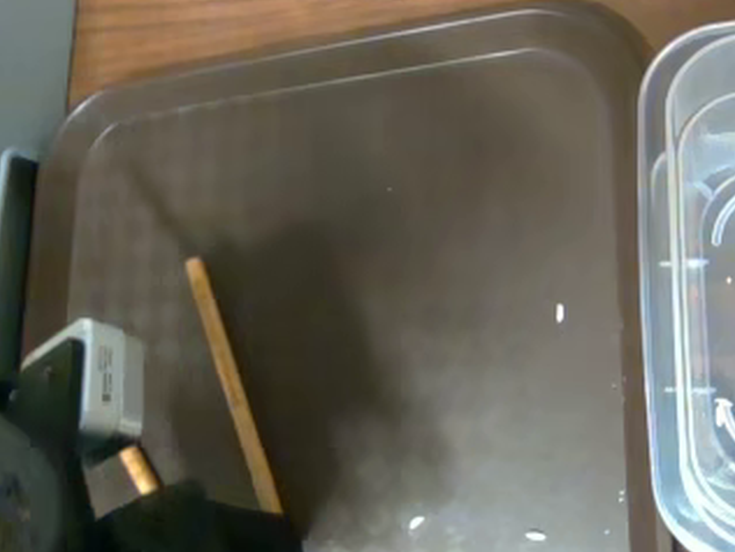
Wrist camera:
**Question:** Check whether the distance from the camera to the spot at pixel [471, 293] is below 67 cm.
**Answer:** yes

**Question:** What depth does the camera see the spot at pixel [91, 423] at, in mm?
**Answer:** approx. 244 mm

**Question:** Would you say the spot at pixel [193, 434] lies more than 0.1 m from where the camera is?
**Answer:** yes

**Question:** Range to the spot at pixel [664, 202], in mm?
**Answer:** approx. 183 mm

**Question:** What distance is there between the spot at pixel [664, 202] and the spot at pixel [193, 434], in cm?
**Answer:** approx. 24.2 cm

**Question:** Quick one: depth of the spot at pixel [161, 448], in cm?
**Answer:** approx. 35.3 cm

